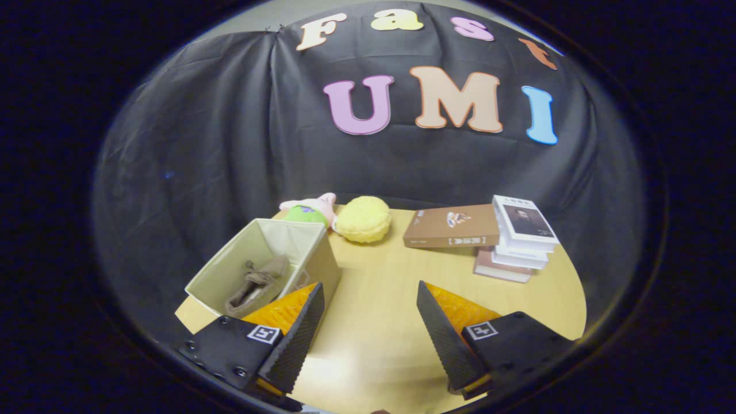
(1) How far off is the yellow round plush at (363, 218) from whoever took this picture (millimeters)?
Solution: 486
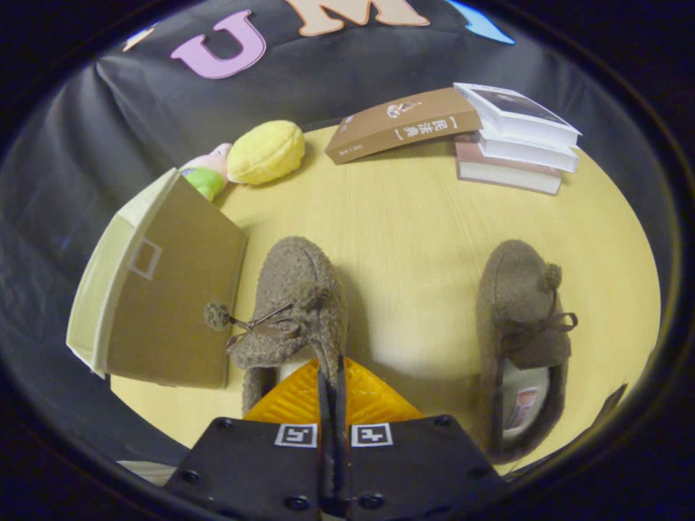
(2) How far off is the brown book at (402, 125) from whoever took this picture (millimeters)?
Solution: 287
